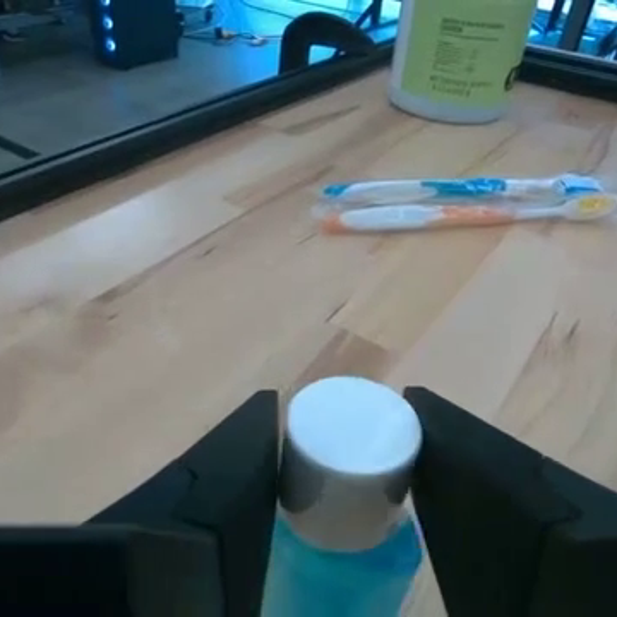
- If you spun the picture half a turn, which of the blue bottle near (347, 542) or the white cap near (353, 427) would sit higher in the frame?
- The blue bottle
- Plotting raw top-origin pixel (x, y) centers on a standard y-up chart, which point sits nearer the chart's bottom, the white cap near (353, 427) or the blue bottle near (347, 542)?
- The white cap
